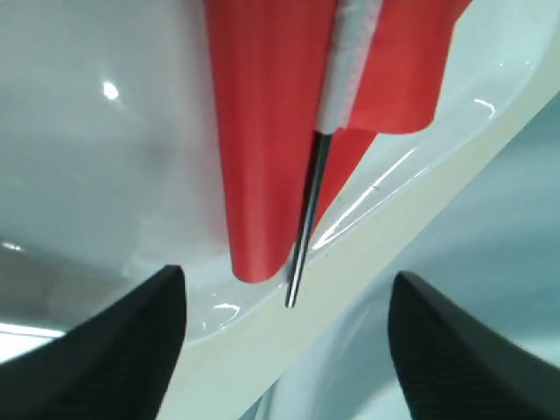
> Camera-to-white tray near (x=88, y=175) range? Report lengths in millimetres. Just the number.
105
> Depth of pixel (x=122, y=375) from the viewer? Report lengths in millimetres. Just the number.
78
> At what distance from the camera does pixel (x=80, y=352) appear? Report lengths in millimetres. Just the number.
72
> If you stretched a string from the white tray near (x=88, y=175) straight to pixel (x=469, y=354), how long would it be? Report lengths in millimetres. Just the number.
91
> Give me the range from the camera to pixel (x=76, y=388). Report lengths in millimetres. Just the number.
60
